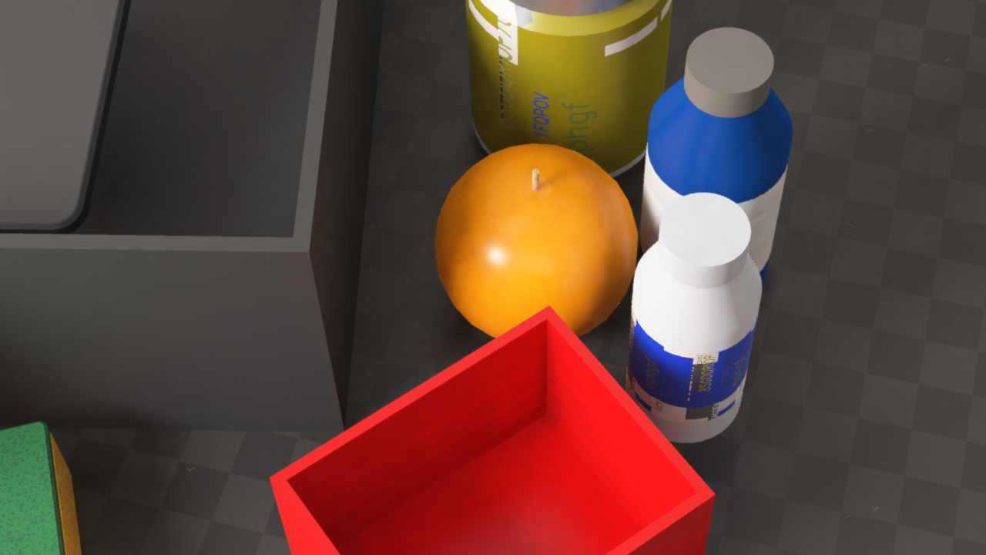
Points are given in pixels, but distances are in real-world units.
distance from pixel [675, 272] to pixel [223, 249] is roughly 14.9cm
Looking through the camera, pixel [223, 249] is about 55.2cm away.
From the look of it, pixel [190, 533] is 62.8cm from the camera.
From where the picture was taken, the bottle at [720, 137] is about 59.8cm away.
From where the picture was taken, pixel [675, 272] is about 56.9cm away.
Looking through the camera, pixel [538, 465] is about 63.7cm away.
